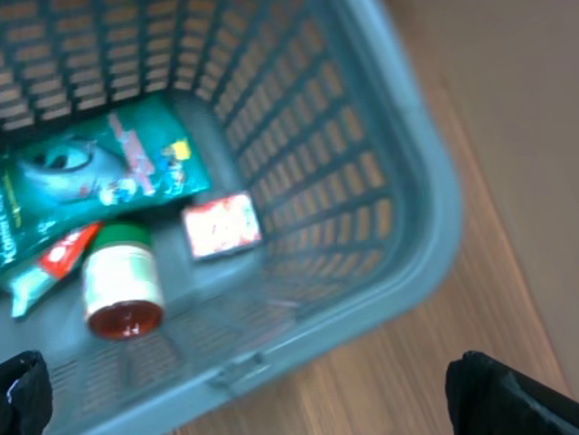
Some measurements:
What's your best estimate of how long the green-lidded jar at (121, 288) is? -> 0.104 meters
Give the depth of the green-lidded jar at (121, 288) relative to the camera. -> 0.342 meters
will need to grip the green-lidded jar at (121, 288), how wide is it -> 0.060 meters
